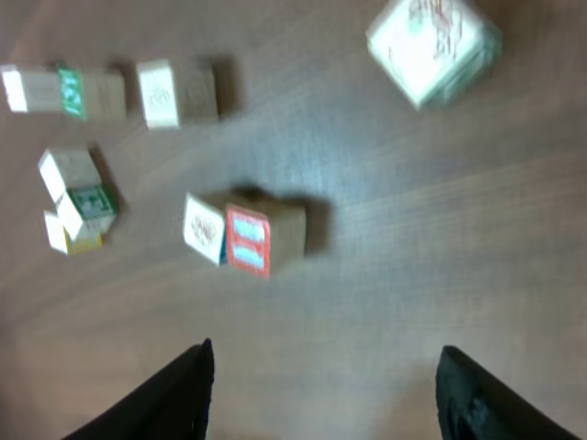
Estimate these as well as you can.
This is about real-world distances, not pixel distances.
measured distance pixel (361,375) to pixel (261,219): 10.4 cm
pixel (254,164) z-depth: 22.7 cm
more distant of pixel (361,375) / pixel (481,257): Pixel (361,375)
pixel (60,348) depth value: 48.9 cm
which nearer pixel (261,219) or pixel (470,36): Pixel (470,36)
